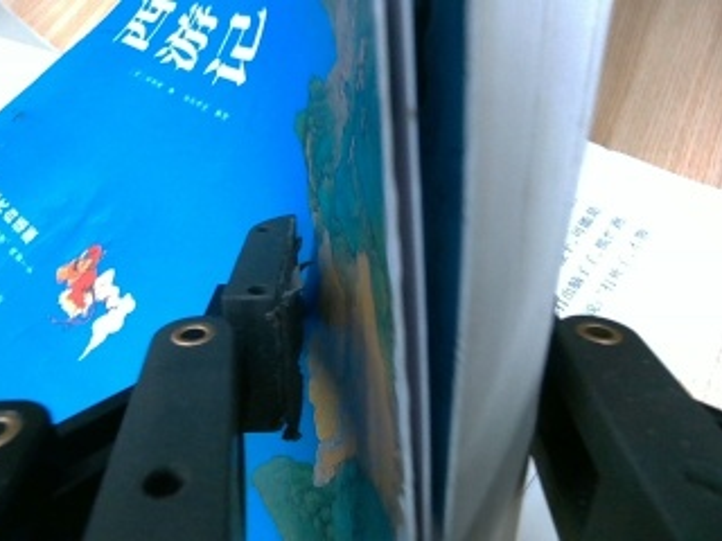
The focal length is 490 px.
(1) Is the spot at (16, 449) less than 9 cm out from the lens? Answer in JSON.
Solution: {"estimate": true}
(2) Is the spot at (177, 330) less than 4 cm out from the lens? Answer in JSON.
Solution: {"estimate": false}
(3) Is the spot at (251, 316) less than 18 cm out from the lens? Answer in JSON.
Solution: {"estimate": true}
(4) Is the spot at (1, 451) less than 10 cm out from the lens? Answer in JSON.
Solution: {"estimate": true}
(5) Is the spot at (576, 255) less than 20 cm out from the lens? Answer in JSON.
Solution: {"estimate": true}
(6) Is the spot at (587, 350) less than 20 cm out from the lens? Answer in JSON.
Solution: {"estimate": true}
